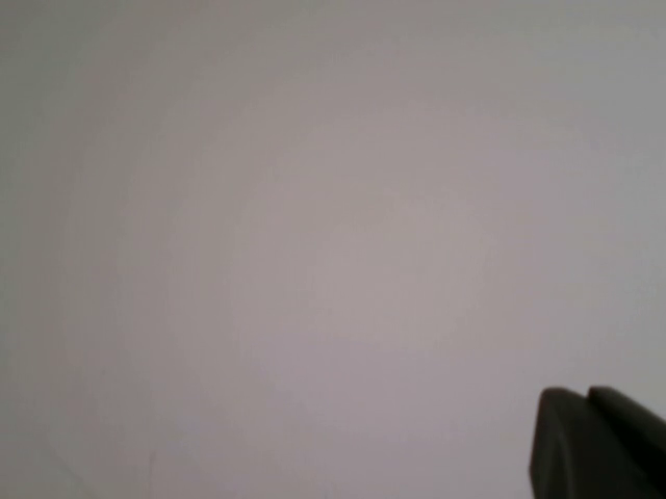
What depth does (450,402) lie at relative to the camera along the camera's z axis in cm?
56.5

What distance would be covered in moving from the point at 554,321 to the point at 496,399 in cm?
8.6

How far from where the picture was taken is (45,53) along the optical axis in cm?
61.4

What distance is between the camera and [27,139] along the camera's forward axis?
24.03 inches

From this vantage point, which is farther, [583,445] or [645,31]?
[645,31]

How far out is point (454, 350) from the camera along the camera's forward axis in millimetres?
566

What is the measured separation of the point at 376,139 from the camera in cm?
57.8

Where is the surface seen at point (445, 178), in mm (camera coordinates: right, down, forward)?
(104, -76, 570)

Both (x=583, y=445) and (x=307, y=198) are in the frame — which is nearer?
(x=583, y=445)

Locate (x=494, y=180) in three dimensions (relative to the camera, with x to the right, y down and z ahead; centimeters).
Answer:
(14.6, -7.4, 56.4)

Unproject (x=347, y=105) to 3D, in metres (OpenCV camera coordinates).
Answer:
(0.015, -0.145, 0.582)

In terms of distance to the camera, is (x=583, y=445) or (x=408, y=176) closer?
(x=583, y=445)

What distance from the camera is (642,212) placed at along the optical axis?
21.57 inches

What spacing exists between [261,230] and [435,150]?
0.175 meters

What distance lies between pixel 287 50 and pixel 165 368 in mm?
317

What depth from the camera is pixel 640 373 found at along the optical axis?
1.815 feet

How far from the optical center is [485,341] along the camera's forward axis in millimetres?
564

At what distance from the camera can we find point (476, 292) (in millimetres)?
565

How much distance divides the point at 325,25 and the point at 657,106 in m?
0.301

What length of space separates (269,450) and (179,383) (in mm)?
103

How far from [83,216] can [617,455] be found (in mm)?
590
